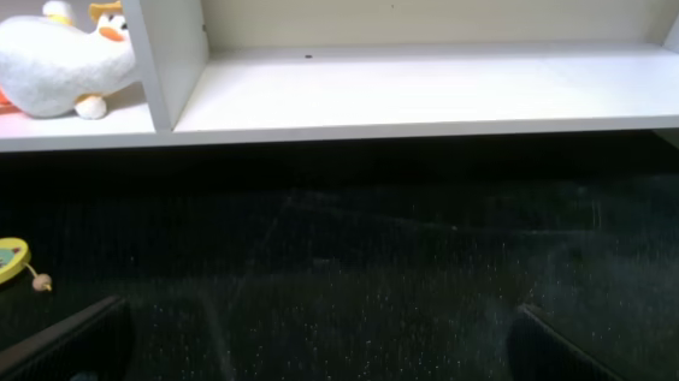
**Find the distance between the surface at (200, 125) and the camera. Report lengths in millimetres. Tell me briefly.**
Relative to the camera, the surface at (200, 125) sits at a depth of 297mm.

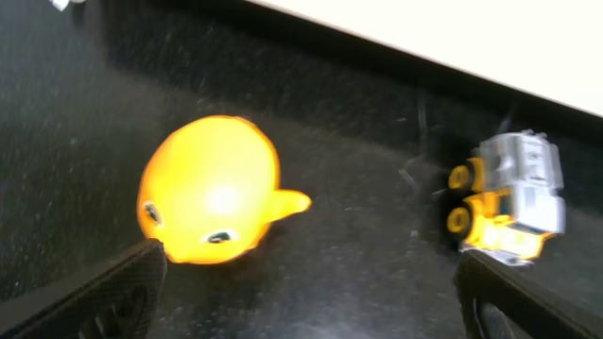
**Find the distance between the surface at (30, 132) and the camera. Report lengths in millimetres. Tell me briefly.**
Relative to the camera, the surface at (30, 132) sits at a depth of 249mm.

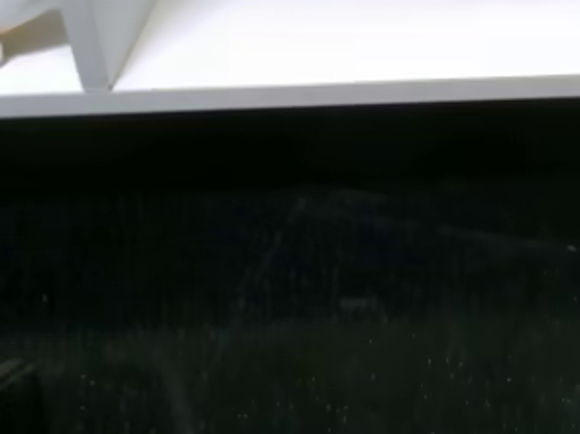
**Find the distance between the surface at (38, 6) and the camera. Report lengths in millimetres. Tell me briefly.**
Relative to the camera, the surface at (38, 6) sits at a depth of 315mm.

